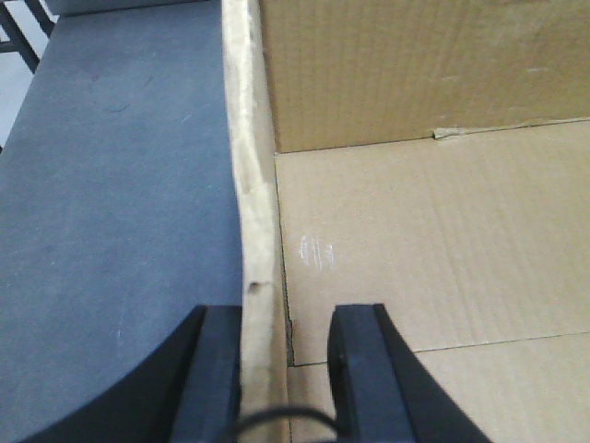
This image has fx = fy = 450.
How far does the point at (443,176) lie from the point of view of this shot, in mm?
It's about 325 mm away.
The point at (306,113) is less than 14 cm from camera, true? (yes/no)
no
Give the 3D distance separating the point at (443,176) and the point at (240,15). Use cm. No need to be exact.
approx 23 cm
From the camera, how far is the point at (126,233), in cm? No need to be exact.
About 57 cm.
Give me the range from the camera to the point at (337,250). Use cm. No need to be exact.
Close to 30 cm.
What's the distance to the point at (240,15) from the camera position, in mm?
I'd say 132 mm.
